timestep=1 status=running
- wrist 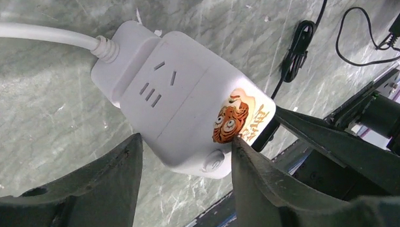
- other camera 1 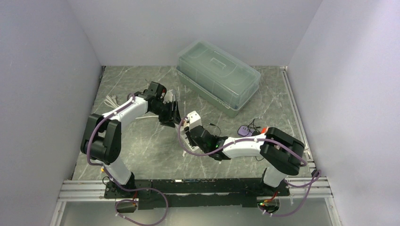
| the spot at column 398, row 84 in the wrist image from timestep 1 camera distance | 56.5 centimeters |
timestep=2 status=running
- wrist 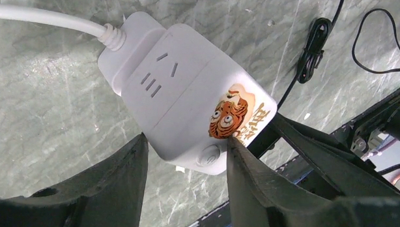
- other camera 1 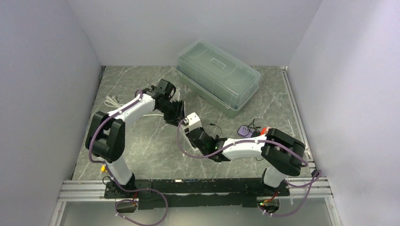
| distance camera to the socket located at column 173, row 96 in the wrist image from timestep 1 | 13.2 centimeters |
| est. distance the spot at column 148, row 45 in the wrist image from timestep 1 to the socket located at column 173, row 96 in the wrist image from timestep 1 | 4.3 centimeters |
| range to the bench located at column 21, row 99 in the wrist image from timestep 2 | 17.1 centimeters |
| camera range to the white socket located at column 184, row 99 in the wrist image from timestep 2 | 12.8 centimeters |
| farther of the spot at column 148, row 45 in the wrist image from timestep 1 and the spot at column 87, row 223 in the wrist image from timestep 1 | the spot at column 148, row 45 in the wrist image from timestep 1 |
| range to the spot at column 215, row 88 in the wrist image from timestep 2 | 12.1 centimeters |
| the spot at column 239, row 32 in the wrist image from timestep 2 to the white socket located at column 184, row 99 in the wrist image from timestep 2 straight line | 12.3 centimeters |
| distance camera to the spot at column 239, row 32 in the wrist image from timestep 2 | 22.8 centimeters |
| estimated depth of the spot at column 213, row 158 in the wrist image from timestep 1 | 14.1 centimeters |
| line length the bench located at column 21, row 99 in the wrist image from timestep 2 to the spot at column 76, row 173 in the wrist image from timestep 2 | 7.8 centimeters |
